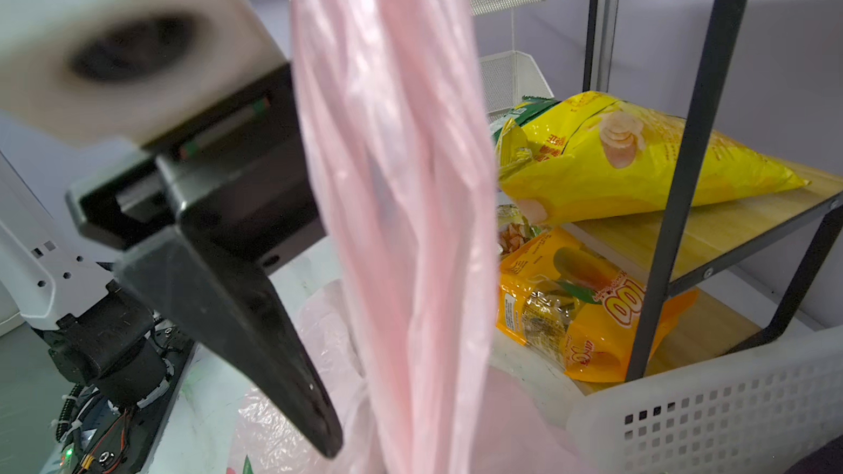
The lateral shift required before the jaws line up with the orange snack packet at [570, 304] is 15.1 centimeters right.
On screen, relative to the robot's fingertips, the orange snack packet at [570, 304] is higher.
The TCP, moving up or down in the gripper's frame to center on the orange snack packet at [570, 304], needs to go 13.0 centimeters down.
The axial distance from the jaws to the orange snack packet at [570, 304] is 22.0 centimeters.
